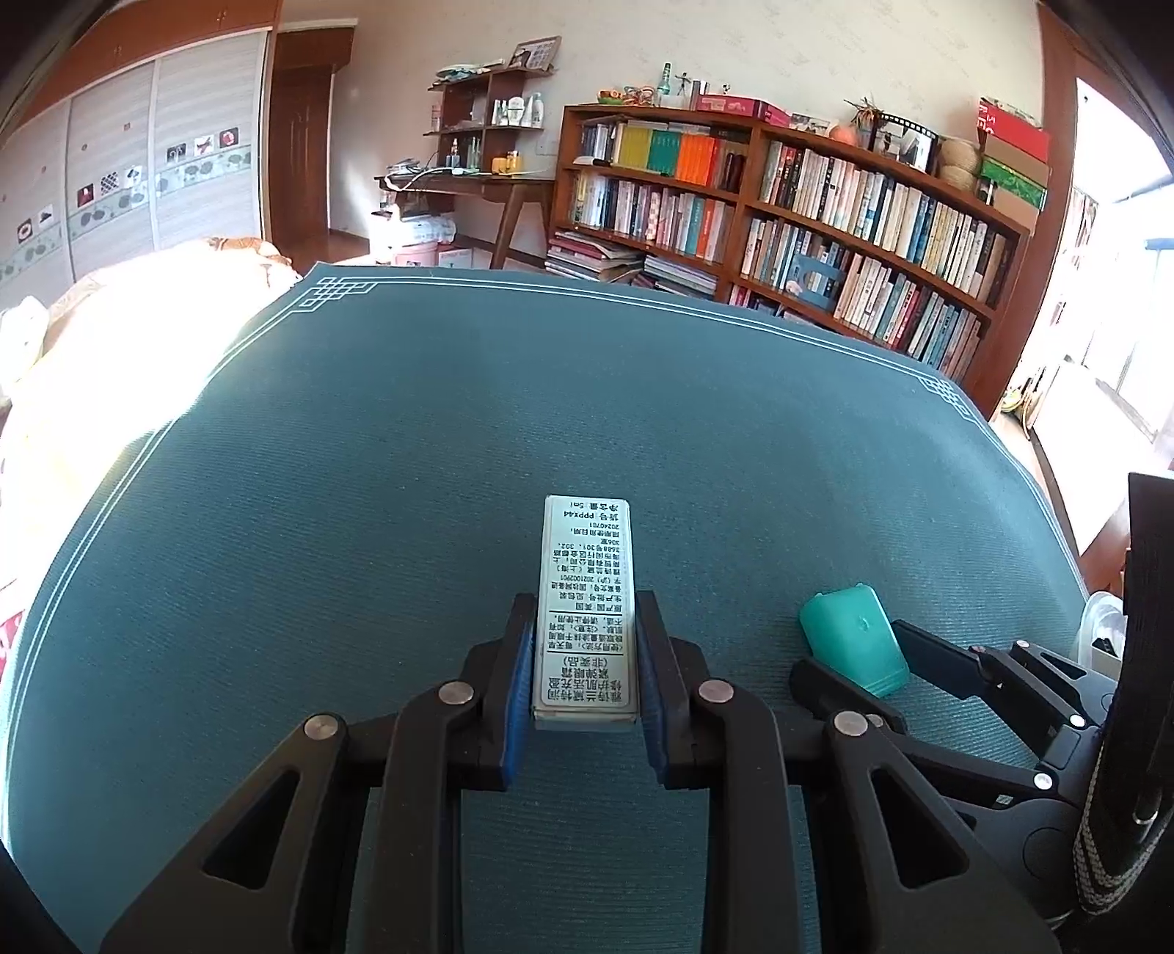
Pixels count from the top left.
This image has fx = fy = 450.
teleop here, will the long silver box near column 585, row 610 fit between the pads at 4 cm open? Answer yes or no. yes
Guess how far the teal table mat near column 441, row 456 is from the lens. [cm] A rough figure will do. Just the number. 21
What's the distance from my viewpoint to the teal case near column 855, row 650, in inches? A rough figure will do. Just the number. 5
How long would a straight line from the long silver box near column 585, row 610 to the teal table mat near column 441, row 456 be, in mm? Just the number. 131
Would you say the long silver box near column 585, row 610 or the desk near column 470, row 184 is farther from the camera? desk
